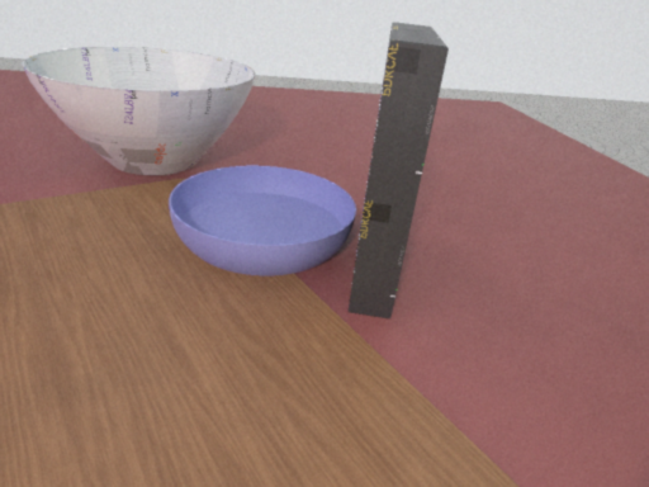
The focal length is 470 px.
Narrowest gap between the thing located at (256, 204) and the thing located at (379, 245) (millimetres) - 4 millimetres
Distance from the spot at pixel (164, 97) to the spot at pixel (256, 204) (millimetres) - 98 millimetres
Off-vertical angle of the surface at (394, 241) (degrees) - 0°
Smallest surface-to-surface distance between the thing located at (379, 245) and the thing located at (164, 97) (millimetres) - 119 millimetres
